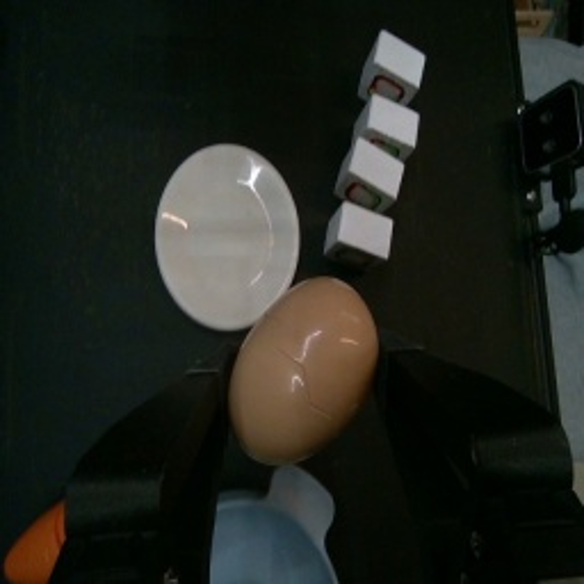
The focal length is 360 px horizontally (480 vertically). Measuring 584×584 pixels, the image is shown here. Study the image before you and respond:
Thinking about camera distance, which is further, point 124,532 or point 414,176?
point 414,176

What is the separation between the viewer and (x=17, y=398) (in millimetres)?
228

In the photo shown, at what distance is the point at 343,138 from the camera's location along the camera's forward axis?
0.292 m

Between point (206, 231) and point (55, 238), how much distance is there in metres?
0.101

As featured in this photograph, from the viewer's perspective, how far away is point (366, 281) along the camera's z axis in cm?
27.9

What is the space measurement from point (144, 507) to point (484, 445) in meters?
0.069

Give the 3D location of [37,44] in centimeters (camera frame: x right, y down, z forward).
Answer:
(-18.3, -13.5, 25.4)

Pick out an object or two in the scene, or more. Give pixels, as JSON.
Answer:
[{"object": "smooth tan egg", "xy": [304, 366]}]

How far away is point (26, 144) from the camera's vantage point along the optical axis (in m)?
0.245

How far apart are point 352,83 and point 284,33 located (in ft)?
0.211

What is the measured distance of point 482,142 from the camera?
316 mm

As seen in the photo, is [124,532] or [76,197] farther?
[76,197]

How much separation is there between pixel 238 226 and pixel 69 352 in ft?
0.426

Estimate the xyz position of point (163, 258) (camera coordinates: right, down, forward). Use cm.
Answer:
(-9.0, -1.9, 24.8)

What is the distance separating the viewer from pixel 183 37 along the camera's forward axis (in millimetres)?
274

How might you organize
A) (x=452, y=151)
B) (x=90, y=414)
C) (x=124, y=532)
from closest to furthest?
(x=124, y=532) < (x=90, y=414) < (x=452, y=151)

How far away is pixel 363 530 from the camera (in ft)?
0.844

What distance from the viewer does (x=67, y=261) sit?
0.242m
